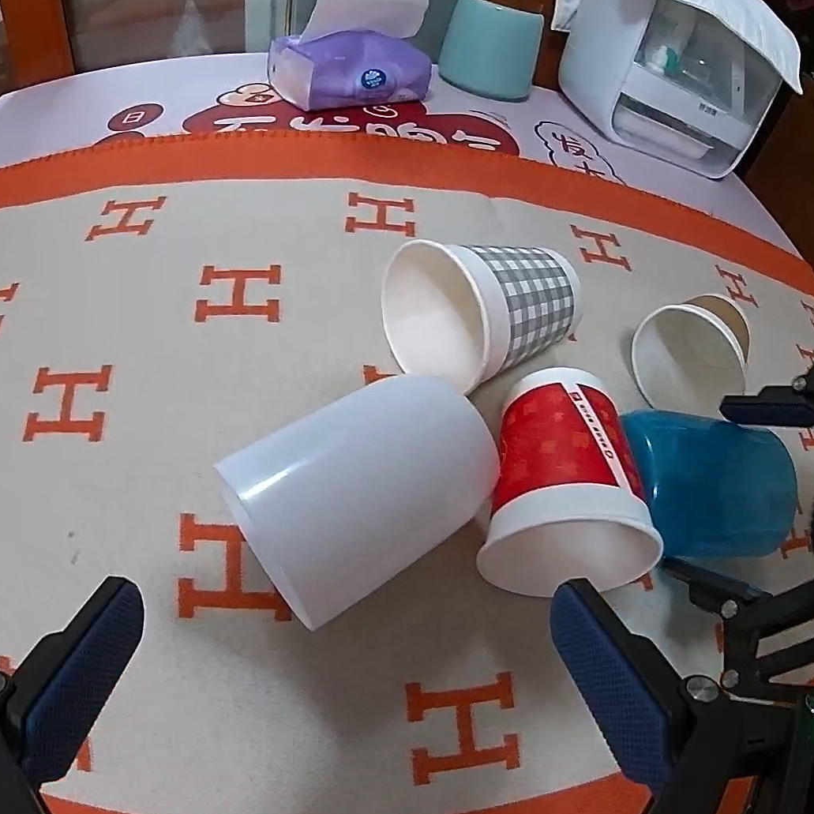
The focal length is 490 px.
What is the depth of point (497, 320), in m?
0.181
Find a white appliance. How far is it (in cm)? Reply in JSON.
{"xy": [669, 104], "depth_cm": 34.2}
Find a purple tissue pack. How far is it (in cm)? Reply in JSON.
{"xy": [341, 68], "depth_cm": 33.5}
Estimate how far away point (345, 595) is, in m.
0.151
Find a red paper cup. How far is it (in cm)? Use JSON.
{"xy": [569, 510], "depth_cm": 14.3}
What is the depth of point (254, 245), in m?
0.272
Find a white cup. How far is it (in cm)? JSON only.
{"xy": [341, 500], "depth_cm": 14.7}
